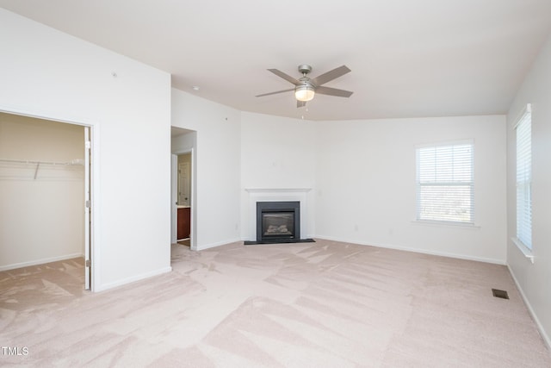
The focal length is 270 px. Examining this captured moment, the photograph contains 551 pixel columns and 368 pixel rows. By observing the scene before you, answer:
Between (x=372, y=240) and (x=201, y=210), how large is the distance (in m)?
3.63

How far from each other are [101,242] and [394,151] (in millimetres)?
5316

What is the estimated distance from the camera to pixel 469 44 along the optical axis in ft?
8.46

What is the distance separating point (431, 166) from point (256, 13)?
446cm

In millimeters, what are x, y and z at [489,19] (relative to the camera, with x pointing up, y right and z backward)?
(1338, 1741, -2195)

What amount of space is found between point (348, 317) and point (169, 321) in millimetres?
1701

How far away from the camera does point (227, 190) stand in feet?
19.0

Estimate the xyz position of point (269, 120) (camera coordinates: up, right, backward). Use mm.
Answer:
(1474, -149, -6242)

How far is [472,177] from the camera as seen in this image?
4.82 m

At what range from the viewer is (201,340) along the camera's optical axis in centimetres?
222

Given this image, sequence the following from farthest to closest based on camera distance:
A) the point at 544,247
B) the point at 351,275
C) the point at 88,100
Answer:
the point at 351,275 > the point at 88,100 > the point at 544,247

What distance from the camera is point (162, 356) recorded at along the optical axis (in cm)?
201

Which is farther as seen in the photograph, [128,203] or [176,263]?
[176,263]

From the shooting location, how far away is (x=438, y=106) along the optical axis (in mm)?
4434

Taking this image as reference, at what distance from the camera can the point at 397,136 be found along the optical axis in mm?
5555

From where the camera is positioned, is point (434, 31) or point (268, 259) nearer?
point (434, 31)

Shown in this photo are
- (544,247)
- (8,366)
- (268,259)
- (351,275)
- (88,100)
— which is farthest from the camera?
(268,259)

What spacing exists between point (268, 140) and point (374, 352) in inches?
191

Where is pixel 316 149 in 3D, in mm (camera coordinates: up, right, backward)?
(837, 993, -6555)

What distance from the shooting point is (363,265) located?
171 inches

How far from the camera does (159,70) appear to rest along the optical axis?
378 cm

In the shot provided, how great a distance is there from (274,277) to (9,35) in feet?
12.7

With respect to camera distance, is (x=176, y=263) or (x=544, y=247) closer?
(x=544, y=247)
